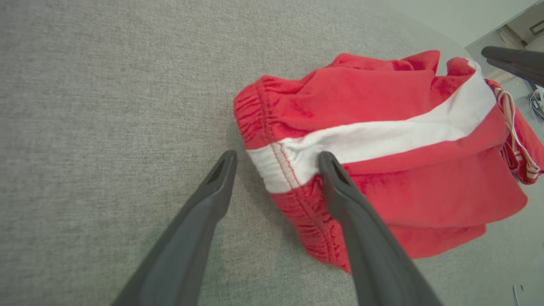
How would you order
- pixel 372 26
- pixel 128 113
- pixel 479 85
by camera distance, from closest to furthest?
pixel 128 113 → pixel 479 85 → pixel 372 26

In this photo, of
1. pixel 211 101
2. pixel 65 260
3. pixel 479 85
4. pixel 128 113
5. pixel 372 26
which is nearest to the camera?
pixel 65 260

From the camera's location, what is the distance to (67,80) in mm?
102

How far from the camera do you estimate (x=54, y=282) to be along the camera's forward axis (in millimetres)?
79

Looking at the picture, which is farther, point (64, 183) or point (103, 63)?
point (103, 63)

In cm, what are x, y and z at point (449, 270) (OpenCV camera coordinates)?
(16.5, 11.7, 18.5)

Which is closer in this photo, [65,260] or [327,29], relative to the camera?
[65,260]

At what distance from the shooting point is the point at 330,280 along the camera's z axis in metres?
0.130

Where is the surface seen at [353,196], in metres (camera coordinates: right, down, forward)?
(0.030, 0.019, 0.076)

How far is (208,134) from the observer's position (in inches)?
4.85

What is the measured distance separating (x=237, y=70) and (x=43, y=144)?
0.112 m

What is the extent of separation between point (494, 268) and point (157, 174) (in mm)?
369

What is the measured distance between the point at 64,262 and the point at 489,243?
0.383 m

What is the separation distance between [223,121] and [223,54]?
5.2cm

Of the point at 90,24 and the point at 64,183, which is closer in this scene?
the point at 64,183

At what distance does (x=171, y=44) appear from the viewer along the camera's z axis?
0.434ft

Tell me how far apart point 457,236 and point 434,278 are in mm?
43

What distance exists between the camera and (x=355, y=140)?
115 millimetres

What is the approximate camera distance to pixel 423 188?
14.4cm

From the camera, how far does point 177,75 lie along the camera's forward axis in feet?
0.417

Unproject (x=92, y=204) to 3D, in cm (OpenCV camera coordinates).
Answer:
(-8.2, 2.7, 9.2)

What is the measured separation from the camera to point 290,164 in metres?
0.092

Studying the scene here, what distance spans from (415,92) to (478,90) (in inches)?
3.50
